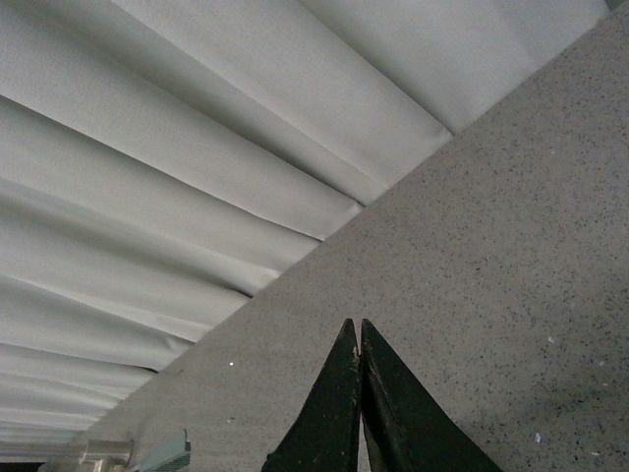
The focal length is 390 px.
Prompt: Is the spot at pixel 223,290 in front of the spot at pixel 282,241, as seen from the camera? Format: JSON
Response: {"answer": false}

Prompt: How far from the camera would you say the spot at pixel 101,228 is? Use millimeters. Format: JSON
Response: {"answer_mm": 549}

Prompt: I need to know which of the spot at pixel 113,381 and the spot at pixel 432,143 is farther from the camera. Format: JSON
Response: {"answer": "spot at pixel 113,381"}

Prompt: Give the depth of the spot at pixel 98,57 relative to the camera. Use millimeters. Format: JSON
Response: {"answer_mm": 342}

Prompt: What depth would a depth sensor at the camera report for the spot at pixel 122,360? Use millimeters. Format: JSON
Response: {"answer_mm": 780}

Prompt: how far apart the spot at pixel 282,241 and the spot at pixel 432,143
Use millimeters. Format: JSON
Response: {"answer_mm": 237}

